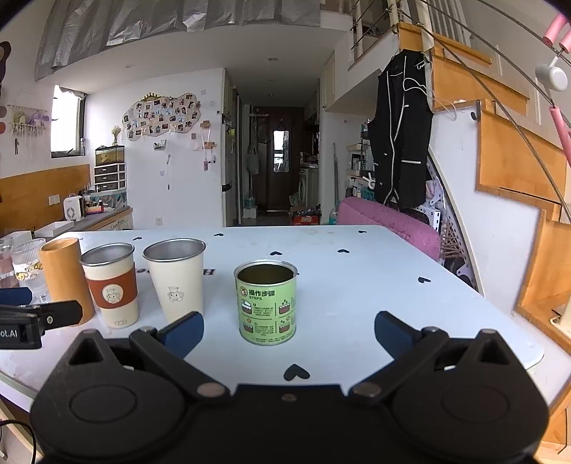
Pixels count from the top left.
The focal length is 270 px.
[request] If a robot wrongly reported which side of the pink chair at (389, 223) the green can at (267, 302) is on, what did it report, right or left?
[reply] Right
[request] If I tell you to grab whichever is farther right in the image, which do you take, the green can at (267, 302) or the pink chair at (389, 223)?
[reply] The pink chair
